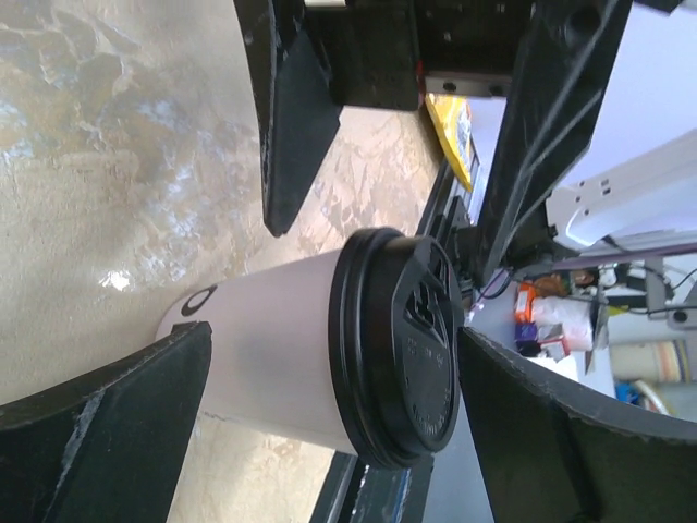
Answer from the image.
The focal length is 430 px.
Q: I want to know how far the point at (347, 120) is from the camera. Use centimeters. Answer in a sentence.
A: The point at (347, 120) has a depth from the camera of 38.7 centimetres.
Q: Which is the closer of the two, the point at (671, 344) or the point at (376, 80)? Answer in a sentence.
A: Depth-wise, of the point at (671, 344) and the point at (376, 80), the nearer is the point at (376, 80).
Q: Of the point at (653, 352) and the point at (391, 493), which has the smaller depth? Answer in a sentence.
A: From the camera's viewpoint, the closer of the point at (653, 352) and the point at (391, 493) is the point at (391, 493).
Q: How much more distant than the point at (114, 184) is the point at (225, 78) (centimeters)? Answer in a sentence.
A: The distance from the camera to the point at (225, 78) minus the distance to the point at (114, 184) comes out to 7.0 centimetres.
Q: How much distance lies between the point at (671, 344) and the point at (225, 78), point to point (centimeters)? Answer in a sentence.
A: The point at (225, 78) lies at a distance from the point at (671, 344) of about 313.2 centimetres.
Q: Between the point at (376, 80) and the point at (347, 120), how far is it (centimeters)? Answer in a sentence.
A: The vector from the point at (347, 120) to the point at (376, 80) has a length of 20.7 centimetres.
